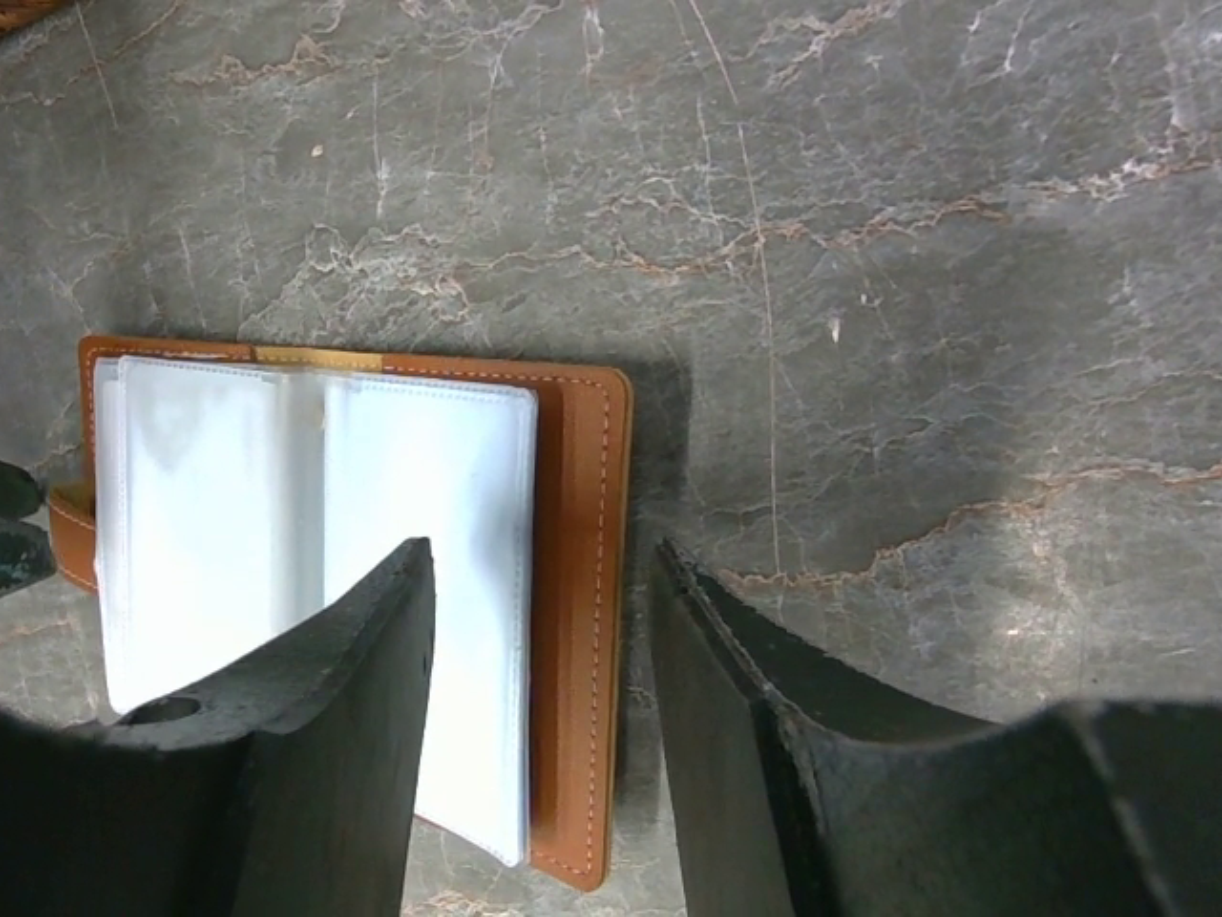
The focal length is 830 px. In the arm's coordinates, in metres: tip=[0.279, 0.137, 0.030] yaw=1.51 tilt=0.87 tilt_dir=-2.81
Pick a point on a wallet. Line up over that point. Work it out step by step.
Wallet: at (585, 392)
Where the gripper would land: (553, 548)
Gap right in the picture ≈ 0.006 m
Gap up in the picture ≈ 0.029 m
Picture right, in the arm's axes = (cos(yaw), sin(yaw)) = (cos(1.51), sin(1.51)) = (0.061, 0.998)
Picture up, in the arm's axes = (-sin(yaw), cos(yaw)) = (-0.998, 0.061)
Move = gap right · picture right + gap up · picture up = 0.006 · (0.061, 0.998) + 0.029 · (-0.998, 0.061) = (-0.029, 0.008) m
Goal = tip + move = (0.279, 0.137) + (-0.029, 0.008) = (0.250, 0.145) m
Length of the move = √((-0.029)² + 0.008²) = 0.030 m
Lined up to begin with (within 0.02 m)? 0.030 ≥ 0.02, so no
